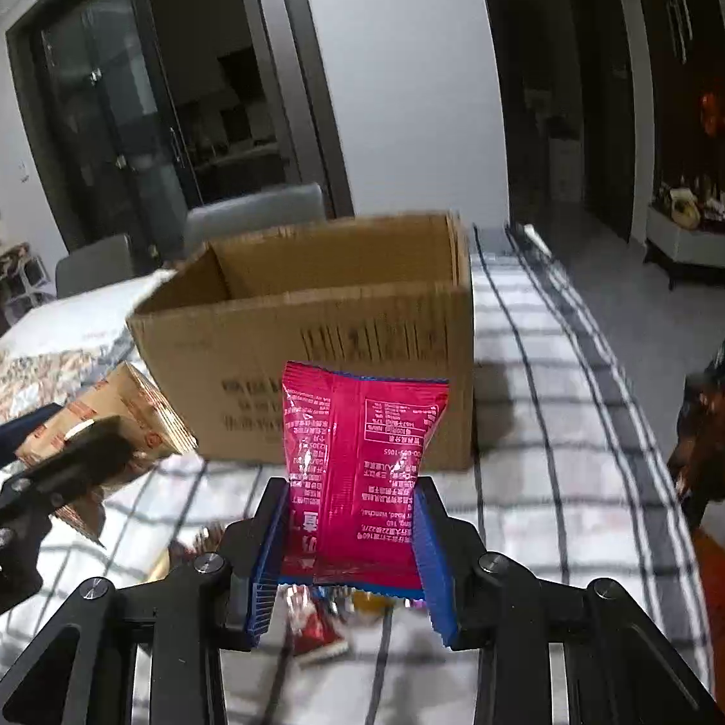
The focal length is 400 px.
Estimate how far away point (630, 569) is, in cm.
18.9
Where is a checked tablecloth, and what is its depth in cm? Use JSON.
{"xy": [537, 389], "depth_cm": 33.1}
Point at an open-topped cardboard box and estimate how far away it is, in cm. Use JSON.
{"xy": [318, 338], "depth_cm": 22.2}
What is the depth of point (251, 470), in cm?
32.4
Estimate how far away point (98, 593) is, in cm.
6.2
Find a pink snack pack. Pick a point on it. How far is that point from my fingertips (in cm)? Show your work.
Where the fingertips would meet: at (352, 490), depth ≈ 12.9 cm
Pink snack pack: at (363, 453), depth ≈ 11.5 cm
Ahead = object depth - fingertip depth = 11.5 - 12.9 = -1.4 cm
Right of the fingertips ≈ 0.3 cm
Down from the fingertips ≈ -1.5 cm
Distance = √(ahead² + right² + down²) = √((-1.4)² + 0.3² + (-1.5)²) = 2.1 cm
